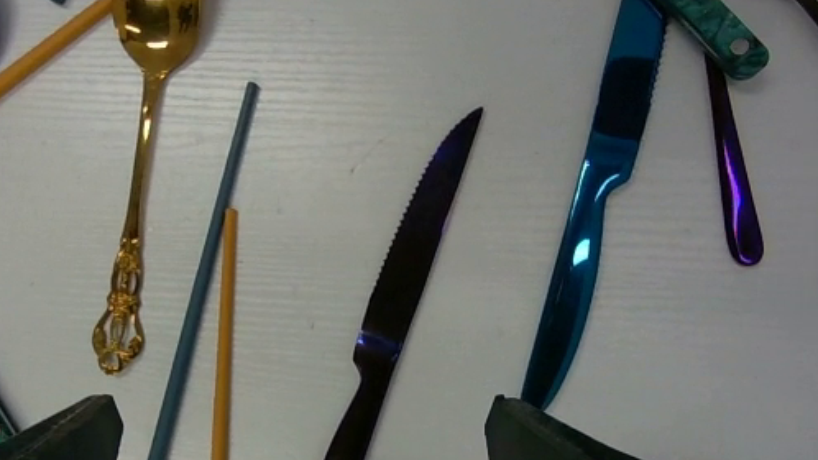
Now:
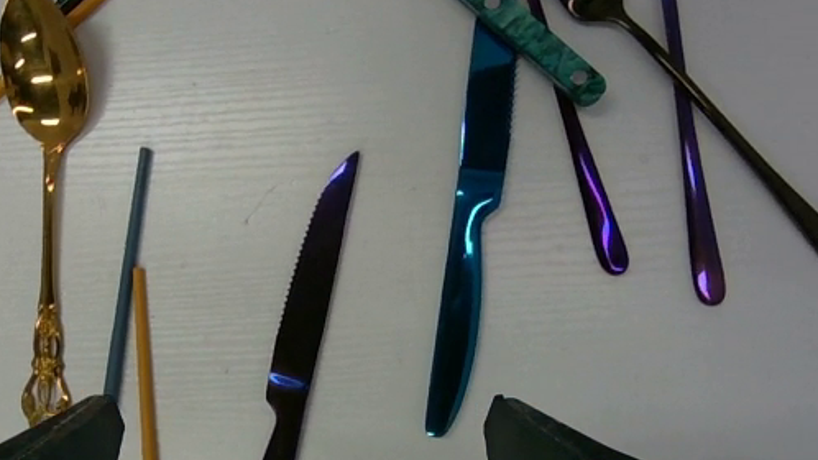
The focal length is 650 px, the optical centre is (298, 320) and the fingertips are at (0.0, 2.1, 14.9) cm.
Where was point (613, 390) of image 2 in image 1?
[725, 388]
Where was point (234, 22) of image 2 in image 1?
out of view
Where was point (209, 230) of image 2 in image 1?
[310, 177]
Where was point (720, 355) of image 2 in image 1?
out of view
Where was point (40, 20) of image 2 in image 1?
out of view
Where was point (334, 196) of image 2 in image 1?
[450, 153]
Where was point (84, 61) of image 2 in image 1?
out of view
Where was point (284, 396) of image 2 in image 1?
[372, 359]
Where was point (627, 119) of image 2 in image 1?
[782, 99]
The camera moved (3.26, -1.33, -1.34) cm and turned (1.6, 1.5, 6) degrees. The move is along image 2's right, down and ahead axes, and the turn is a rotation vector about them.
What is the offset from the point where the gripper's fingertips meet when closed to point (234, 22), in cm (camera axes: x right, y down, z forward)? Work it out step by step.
Same point in image 1: out of view, so can't triangulate
Depth ≈ 28.5 cm
Right of the camera = (x - centre x) · depth / focal length = (234 - 298) · 28.5 / 650 = -2.8 cm
Down from the camera = (y - centre y) · depth / focal length = (22 - 320) · 28.5 / 650 = -13.1 cm
From the fingertips = (right, down, depth) - fingertips = (-2.8, -13.1, 28.5) - (0.0, 2.1, 14.9) = (-2.8, -15.2, 13.6) cm
Between the fingers? no
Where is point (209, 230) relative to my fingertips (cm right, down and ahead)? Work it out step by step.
Same point in image 1: (310, 177)
Lens distortion: small
Without the rotation = (310, 177) rotated by (-1.6, -1.5, -6) degrees = (279, 196)
Parallax in x = 279 - 209 = 70 px
Pixels from centre = 279 - 298 = -19 px
Depth = (focal length · move right - pixels from centre · move ahead) / parallax = (650 · 3.26 - (-19) · (-1.34)) / 70 = (2119 - 25.46) / 70 = 2093.54 / 70 = 29.9 cm
Right of the camera = (x - centre x) · depth / focal length = (209 - 298) · 29.9 / 650 = -4.1 cm
Down from the camera = (y - centre y) · depth / focal length = (230 - 320) · 29.9 / 650 = -4.1 cm
From the fingertips = (right, down, depth) - fingertips = (-4.1, -4.1, 29.9) - (0.0, 2.1, 14.9) = (-4.1, -6.2, 15.0) cm
Between the fingers? no
